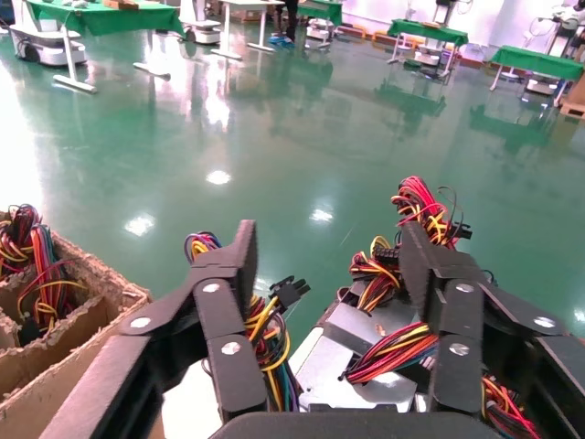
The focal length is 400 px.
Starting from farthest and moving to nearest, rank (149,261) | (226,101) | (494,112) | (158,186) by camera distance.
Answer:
(494,112) > (226,101) > (158,186) > (149,261)

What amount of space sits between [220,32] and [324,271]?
504.0cm

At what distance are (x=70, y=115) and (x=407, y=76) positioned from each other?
13.662 ft

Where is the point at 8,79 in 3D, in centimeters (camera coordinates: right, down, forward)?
(-243.2, -120.3, 348.1)

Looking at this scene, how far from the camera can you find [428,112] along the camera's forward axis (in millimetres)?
4262

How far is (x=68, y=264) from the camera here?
45.2 centimetres

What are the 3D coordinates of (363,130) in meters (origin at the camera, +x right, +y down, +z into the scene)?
(0.641, -0.803, 3.586)

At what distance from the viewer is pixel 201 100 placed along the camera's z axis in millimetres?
3704

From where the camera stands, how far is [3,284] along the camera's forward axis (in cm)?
43.5

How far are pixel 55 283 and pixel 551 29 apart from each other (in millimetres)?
7441

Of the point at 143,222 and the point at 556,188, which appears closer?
the point at 143,222

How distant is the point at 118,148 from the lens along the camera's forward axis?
8.906 ft

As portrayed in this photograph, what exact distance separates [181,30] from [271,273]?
3254 mm

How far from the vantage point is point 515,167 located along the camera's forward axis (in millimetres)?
3408

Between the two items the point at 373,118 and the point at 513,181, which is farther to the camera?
the point at 373,118

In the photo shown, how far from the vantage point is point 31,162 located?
2.432 meters

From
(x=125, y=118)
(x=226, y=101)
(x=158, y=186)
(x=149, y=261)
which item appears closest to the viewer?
(x=149, y=261)

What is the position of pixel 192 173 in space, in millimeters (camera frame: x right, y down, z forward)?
(-640, -296, 2586)

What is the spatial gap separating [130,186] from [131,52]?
9.915 feet

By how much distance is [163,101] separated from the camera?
3544mm

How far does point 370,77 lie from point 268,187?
3.188 m

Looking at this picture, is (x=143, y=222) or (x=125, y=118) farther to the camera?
(x=125, y=118)

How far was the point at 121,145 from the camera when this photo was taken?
2.752m
